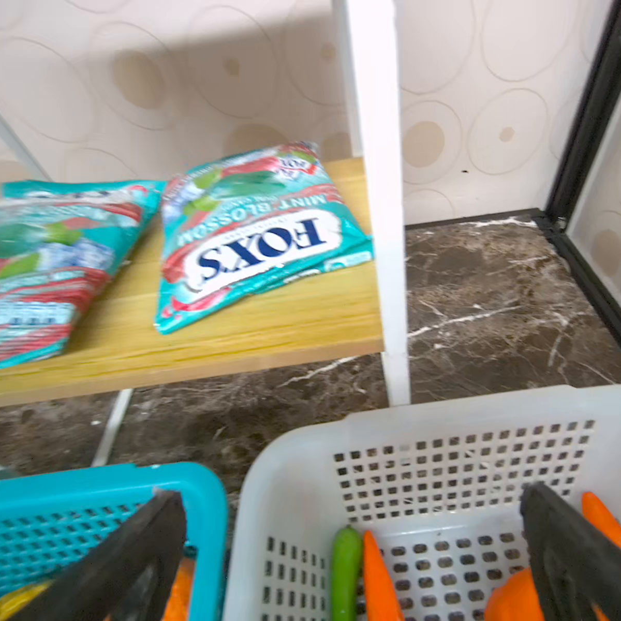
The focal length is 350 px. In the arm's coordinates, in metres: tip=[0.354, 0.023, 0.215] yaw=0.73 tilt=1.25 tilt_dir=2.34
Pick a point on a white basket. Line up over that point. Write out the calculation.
White basket: pixel (476, 417)
Spot straight below the gripper: (385, 599)
Gap right in the image ≈ 0.064 m
Gap up in the image ≈ 0.070 m
Image right, in the arm's axes = (cos(yaw), sin(yaw)) = (cos(0.73), sin(0.73)) = (0.745, 0.667)
Image up, in the arm's axes = (-sin(yaw), cos(yaw)) = (-0.667, 0.745)
Move = gap right × image right + gap up × image up = 0.064 × (0.745, 0.667) + 0.070 × (-0.667, 0.745) = (0.001, 0.095) m
Target = tip + move = (0.354, 0.023) + (0.001, 0.095) = (0.355, 0.118) m
Length of the move = √(0.001² + 0.095²) = 0.095 m
Lined up already (within 0.02 m)? 0.095 ≥ 0.02, so no
